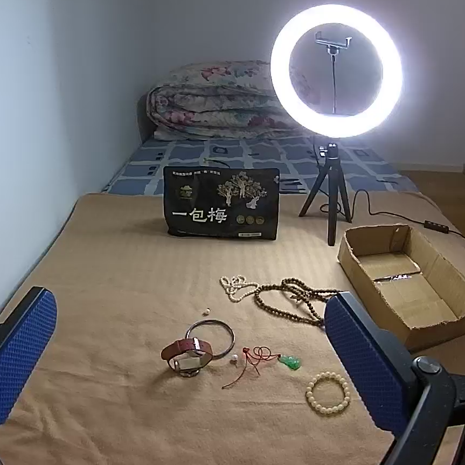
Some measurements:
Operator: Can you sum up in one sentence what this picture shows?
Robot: Beaded jewellery, a watch, a black packet and an open cardboard box are laid out on a tan cloth, with a lit lamp on a tripod standing behind them.
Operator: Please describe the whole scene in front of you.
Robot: I'm looking at a bed-like surface covered with a tan cloth, beside a pale wall. Strings of beads, a bracelet, a watch with a brown strap and a green pendant on a red cord lie between my blue-padded fingers, with an open cardboard box to the right. Further back are a black packet, a lit ring lamp on a tripod and a folded floral quilt.
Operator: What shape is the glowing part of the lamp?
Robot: It is a round ring with an open middle.
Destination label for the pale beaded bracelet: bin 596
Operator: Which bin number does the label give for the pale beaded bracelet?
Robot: The label gives bin 596.
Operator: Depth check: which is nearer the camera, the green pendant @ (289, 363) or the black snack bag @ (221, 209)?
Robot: green pendant
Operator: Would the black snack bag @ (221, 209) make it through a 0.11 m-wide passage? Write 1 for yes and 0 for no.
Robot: 0
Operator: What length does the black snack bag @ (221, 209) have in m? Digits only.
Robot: 0.235
